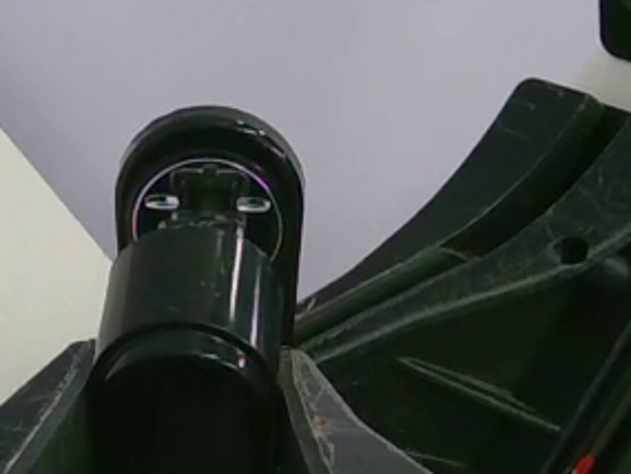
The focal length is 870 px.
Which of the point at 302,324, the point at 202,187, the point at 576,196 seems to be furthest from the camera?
the point at 576,196

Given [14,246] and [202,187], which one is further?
[14,246]

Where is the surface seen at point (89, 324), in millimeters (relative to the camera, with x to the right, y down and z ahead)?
(-185, 72, 697)

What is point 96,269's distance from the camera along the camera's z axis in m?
0.757

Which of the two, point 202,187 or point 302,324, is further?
point 302,324

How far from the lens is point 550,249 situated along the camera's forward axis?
0.204 meters

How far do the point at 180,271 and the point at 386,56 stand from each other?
0.639 meters

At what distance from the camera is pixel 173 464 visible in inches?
3.55

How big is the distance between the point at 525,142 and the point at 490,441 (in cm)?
7.5

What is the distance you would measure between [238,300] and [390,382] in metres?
0.079

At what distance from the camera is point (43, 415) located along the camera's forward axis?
0.103 meters

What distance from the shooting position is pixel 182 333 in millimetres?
120

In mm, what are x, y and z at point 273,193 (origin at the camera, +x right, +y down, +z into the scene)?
(-8, -8, 165)

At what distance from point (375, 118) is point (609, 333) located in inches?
22.24

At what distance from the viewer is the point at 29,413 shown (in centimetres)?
10.4

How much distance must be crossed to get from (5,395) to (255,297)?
1.615 feet

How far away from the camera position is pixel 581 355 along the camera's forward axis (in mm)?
211

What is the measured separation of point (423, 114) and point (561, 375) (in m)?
0.560

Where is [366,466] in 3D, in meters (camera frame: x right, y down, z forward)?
(0.005, 0.025, 0.095)

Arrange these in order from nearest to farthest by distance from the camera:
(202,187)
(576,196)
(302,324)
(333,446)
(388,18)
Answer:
1. (333,446)
2. (202,187)
3. (302,324)
4. (576,196)
5. (388,18)

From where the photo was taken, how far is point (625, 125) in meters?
0.216

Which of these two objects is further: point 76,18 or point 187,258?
point 76,18

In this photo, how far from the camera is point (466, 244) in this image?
216 millimetres
